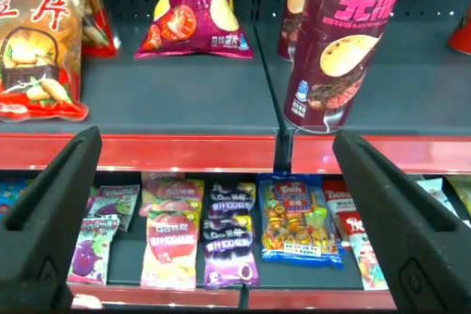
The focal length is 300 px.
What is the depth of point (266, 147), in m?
0.299
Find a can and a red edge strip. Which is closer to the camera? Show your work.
Can: pixel (350, 5), depth ≈ 22.4 cm
Red edge strip: pixel (422, 155), depth ≈ 29.4 cm
Comparison: 22.4 < 29.4
Closer to the camera: can
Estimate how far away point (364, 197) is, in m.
0.101
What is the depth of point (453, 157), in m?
0.293
